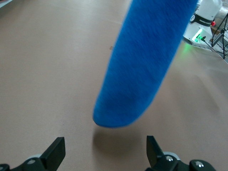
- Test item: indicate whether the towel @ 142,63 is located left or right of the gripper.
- right
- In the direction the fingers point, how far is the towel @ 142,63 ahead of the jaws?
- Something like 3.7 cm.
